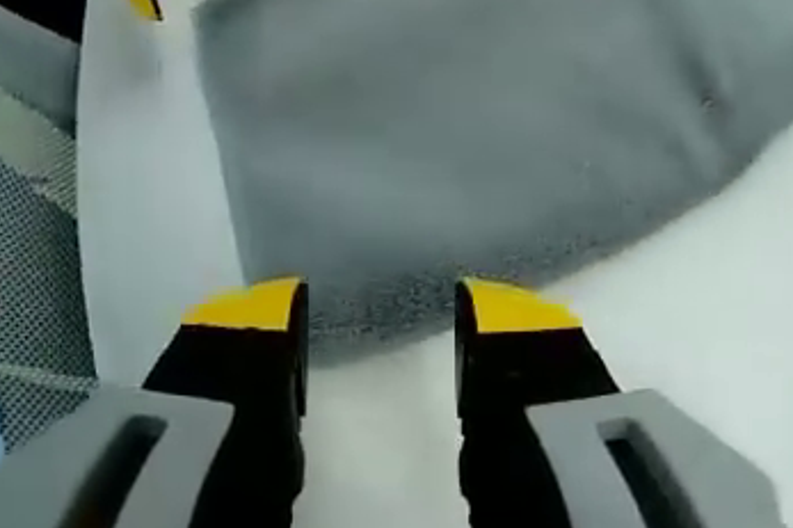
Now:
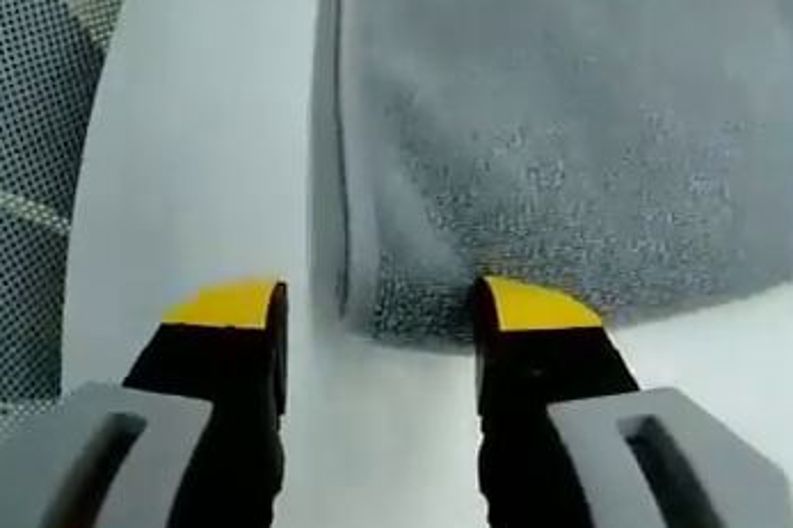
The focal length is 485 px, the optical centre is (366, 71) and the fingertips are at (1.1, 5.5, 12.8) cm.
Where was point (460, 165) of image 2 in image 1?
[348, 222]
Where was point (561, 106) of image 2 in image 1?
[420, 146]
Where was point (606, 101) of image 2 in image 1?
[458, 128]
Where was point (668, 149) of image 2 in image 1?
[527, 147]
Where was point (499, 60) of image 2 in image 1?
[355, 128]
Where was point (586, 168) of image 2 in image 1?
[454, 188]
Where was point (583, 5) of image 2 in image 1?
[415, 58]
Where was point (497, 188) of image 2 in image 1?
[379, 231]
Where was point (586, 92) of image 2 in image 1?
[438, 127]
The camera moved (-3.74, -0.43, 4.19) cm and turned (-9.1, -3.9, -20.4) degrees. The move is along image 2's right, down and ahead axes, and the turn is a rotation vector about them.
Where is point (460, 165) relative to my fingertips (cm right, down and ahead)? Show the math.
Same point in image 1: (348, 222)
Lens distortion: small
Corrected for the turn = (348, 222) rotated by (9.1, 3.9, 20.4) degrees = (344, 133)
Disparity in x = 344 - 460 = -116 px
Pixels from centre = 344 - 366 = -22 px
Depth = (focal length * move right - pixels from centre * move ahead) / disparity = (485 * (-3.74) - (-22) * 4.19) / (-116) = (-1813.9 - (-92.18)) / (-116) = -1721.72 / (-116) = 14.8 cm
Right of the camera = (x - centre x) * depth / focal length = (460 - 366) * 14.8 / 485 = 2.9 cm
Down from the camera = (y - centre y) * depth / focal length = (165 - 71) * 14.8 / 485 = 2.9 cm
Offset = (right, down, depth) - fingertips = (2.9, 2.9, 14.8) - (1.1, 5.5, 12.8) = (1.8, -2.6, 2.0) cm
Would the fingertips close on that exact spot? no
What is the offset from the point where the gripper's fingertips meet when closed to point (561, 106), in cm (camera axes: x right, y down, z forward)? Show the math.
Same point in image 1: (420, 146)
Lens distortion: too large to triangulate
Depth by eye ~ 14.8 cm
Right of the camera ~ 6.3 cm
Down from the camera ~ 1.1 cm
Offset = (right, down, depth) - fingertips = (6.3, 1.1, 14.8) - (1.1, 5.5, 12.8) = (5.2, -4.4, 2.0) cm
Would the fingertips close on that exact spot? no
